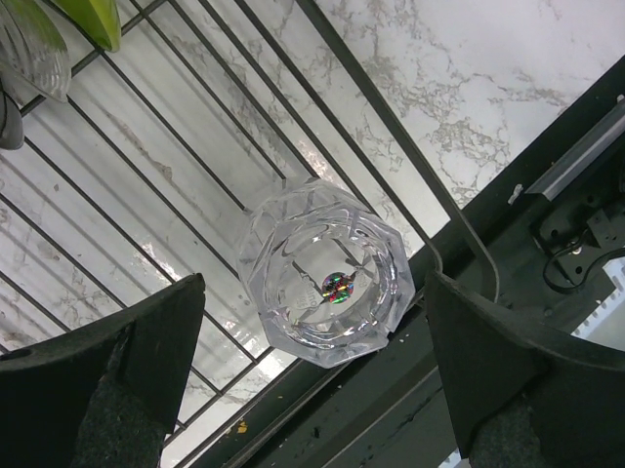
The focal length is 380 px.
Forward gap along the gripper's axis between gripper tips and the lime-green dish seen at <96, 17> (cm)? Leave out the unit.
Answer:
7.1
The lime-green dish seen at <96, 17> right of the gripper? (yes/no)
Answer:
no
